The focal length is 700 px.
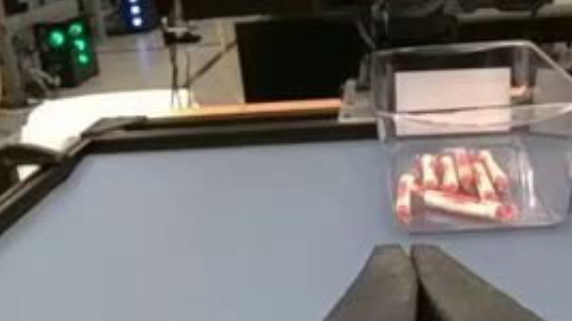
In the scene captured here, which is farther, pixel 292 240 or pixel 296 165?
pixel 296 165

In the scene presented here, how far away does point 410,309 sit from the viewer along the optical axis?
3.18 inches

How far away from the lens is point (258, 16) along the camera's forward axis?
3.914 ft

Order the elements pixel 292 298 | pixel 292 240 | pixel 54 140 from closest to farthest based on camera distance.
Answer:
pixel 292 298 < pixel 292 240 < pixel 54 140

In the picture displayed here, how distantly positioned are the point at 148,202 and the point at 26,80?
4.511 m

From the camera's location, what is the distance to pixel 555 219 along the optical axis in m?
0.505

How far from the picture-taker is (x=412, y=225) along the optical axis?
1.717 feet

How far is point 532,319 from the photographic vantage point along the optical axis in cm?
7.6

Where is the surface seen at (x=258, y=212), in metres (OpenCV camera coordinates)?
(-0.023, 0.045, 0.601)

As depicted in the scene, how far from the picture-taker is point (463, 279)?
3.53 inches

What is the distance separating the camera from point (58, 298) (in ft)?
1.655

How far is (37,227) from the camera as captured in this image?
0.631 metres

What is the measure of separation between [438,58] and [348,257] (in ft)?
0.921

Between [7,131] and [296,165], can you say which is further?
[7,131]

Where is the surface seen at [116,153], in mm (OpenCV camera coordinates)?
(-189, -8, 806)

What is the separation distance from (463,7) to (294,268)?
0.249 m

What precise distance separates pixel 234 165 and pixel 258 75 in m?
1.006

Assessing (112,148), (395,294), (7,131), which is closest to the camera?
(395,294)

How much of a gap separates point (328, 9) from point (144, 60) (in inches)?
178.49

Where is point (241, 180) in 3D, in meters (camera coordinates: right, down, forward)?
(-0.042, 0.020, 0.681)

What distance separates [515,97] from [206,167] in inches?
12.58

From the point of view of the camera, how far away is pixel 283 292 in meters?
0.469

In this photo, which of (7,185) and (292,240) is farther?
(7,185)
